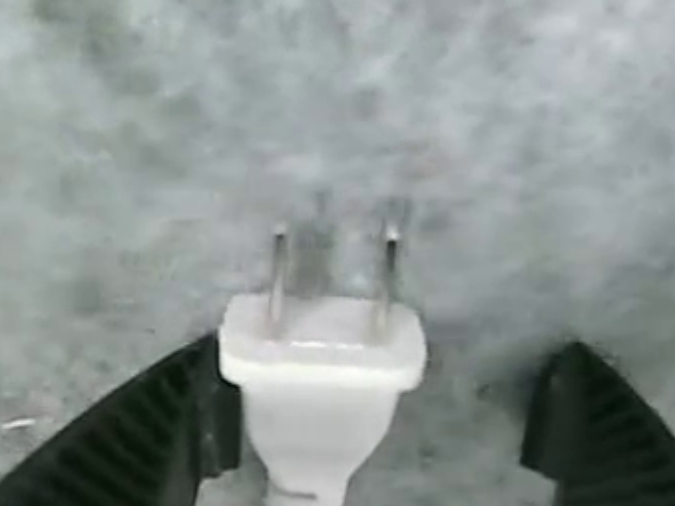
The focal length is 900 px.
* **pixel (325, 222) observed depth (cm):** 11
* **distance between pixel (325, 222) and pixel (233, 475) (cm):** 4
* **deeper of pixel (233, 475) and pixel (333, 82):** pixel (233, 475)
* **pixel (654, 102) distance to camera (cm):** 10
* **pixel (82, 96) ↔ pixel (450, 202) distance (cm):** 4
* **estimated depth of pixel (52, 321) (cm):** 11
* **est. distance pixel (654, 102) to pixel (52, 321) (cm):** 8
